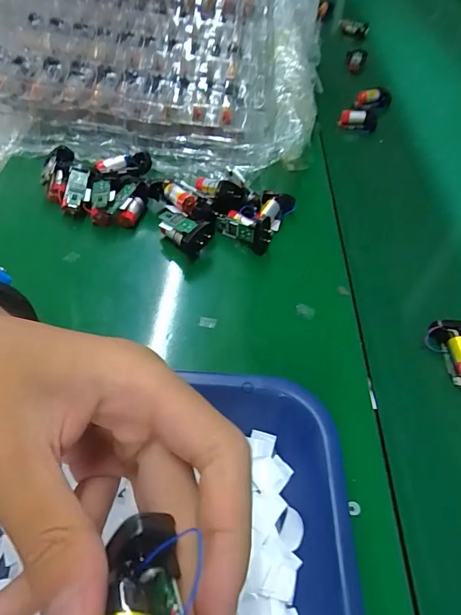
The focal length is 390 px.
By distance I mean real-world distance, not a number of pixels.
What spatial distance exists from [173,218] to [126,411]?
25.1cm

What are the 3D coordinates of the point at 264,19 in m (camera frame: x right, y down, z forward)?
(0.042, -0.359, 0.491)

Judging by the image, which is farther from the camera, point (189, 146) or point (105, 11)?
point (105, 11)

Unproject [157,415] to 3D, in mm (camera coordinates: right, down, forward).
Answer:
(-22, 33, 120)

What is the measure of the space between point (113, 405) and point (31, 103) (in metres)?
0.372

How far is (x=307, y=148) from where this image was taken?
447 mm

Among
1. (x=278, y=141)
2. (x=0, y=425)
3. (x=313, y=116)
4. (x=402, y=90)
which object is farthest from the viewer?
(x=402, y=90)

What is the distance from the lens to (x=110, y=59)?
422mm

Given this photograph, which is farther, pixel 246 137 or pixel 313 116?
pixel 313 116

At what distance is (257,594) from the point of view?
0.195 m

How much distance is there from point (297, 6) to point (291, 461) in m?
0.622

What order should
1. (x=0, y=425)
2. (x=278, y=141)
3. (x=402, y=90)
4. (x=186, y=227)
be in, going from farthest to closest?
(x=402, y=90) → (x=278, y=141) → (x=186, y=227) → (x=0, y=425)

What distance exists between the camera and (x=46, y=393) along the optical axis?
0.126 meters

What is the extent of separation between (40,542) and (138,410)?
0.041 meters

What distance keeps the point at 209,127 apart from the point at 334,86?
430 millimetres

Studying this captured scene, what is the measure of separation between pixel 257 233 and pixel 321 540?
0.771 ft

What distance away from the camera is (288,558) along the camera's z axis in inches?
8.04

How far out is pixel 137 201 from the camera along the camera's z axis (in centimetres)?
36.1

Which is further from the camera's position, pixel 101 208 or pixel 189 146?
pixel 189 146

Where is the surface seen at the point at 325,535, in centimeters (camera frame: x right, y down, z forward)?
(5.1, 12.1, 20.9)

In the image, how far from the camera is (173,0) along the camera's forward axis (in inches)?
20.89

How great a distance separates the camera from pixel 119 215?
1.140 ft

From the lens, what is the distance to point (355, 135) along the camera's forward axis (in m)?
0.541
